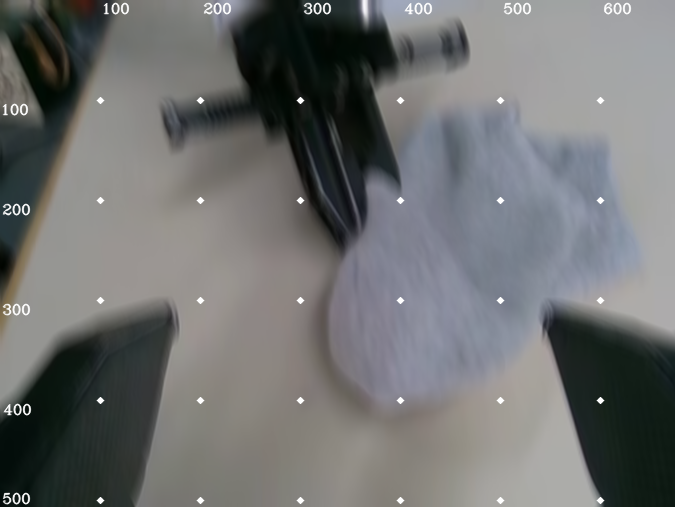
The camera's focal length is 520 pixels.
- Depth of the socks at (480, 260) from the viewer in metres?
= 0.19
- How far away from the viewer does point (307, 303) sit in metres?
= 0.19
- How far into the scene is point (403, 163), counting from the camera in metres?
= 0.22
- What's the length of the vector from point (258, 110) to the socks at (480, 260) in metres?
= 0.10
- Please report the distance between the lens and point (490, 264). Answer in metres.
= 0.19
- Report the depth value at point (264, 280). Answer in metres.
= 0.20
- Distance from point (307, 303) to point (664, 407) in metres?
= 0.13
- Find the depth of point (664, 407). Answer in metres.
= 0.07
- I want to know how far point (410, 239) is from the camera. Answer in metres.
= 0.18
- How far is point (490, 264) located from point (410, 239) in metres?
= 0.03
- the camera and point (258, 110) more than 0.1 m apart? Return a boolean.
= true
